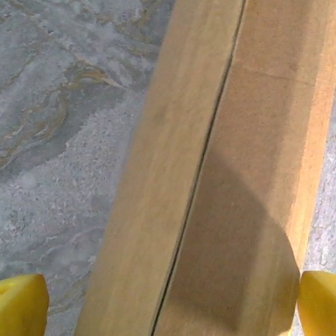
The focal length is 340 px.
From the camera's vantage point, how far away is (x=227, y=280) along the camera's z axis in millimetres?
91

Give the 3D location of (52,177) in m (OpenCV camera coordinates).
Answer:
(-0.087, 0.007, 0.257)

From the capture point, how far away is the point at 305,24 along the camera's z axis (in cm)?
11.0

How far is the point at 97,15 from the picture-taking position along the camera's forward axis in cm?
27.9

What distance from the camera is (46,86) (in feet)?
0.879

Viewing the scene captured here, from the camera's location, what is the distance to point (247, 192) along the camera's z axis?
97 mm

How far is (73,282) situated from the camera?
0.806 feet

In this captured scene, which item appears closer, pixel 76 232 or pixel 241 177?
pixel 241 177

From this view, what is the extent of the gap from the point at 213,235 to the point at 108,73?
0.210 metres

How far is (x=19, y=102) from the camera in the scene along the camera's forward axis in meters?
0.265

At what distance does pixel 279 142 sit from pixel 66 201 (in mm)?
190

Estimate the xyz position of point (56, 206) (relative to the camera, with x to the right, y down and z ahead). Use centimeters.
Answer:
(-8.3, 2.9, 25.4)

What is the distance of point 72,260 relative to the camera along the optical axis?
24.8 centimetres

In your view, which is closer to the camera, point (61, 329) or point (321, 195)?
point (61, 329)

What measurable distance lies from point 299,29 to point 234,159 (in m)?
0.050

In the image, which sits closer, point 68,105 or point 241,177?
point 241,177

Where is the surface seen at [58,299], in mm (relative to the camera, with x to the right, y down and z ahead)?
(-77, 94, 244)

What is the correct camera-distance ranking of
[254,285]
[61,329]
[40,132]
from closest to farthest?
[254,285]
[61,329]
[40,132]

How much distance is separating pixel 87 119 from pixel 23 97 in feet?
0.173

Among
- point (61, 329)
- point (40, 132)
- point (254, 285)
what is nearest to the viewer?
point (254, 285)

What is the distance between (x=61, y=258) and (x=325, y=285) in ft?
0.678

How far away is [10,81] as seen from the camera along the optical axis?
267mm

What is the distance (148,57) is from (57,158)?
10.8 centimetres
